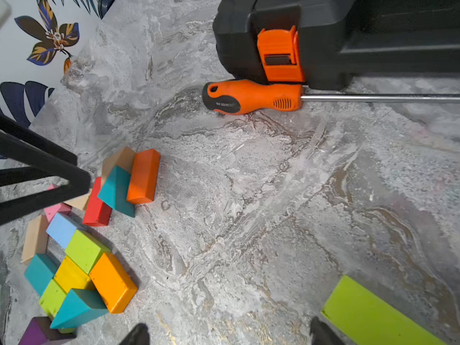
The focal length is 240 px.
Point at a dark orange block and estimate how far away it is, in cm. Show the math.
Pixel: (146, 164)
Edge pixels: (139, 203), (148, 149)
Size in pixels = sqrt((148 - 139)^2 + (203 - 149)^2) = 55 px
Physical size: about 6.4 cm
Depth = focal length * physical size / size in pixels = 240 * 6.4 / 55 = 27.9 cm
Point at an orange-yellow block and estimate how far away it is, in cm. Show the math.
Pixel: (117, 289)
Edge pixels: (99, 292), (126, 272)
Size in pixels = sqrt((126 - 99)^2 + (292 - 272)^2) = 34 px
Physical size: about 3.3 cm
Depth = focal length * physical size / size in pixels = 240 * 3.3 / 34 = 23.3 cm
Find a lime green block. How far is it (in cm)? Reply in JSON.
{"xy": [398, 343], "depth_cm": 13.6}
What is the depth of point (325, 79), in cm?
21.2
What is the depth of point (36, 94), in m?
0.554
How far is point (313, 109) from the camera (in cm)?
23.3
